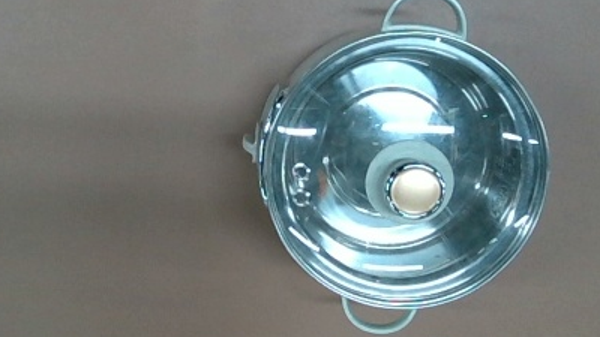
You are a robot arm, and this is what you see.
Operator: Ignore everything else; how wide is the pot at (401, 153)? Tell me briefly.
Robot: The pot at (401, 153) is roughly 239 mm across.
Operator: How much distance separates the camera from the pot at (401, 153)? Tell me briefly.
Robot: The camera is separated from the pot at (401, 153) by 458 mm.
